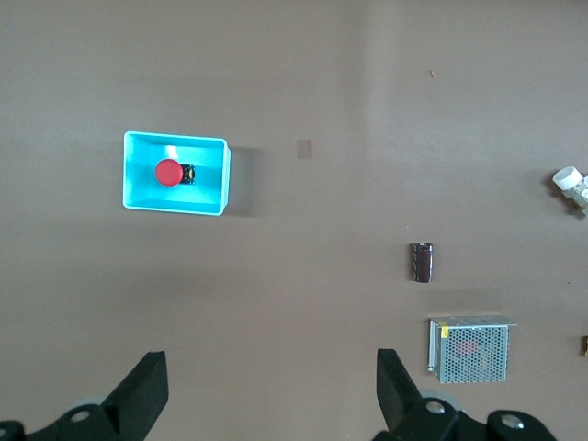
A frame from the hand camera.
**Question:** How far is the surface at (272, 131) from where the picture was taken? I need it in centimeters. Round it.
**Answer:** around 57cm

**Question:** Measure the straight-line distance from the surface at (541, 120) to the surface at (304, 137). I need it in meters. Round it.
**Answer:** around 0.38m

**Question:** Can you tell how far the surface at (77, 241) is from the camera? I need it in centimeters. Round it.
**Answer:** around 59cm

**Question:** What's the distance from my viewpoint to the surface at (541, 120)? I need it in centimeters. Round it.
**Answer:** around 56cm

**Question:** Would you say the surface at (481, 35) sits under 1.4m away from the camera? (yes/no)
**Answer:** yes

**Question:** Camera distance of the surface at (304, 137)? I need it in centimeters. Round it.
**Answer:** around 57cm

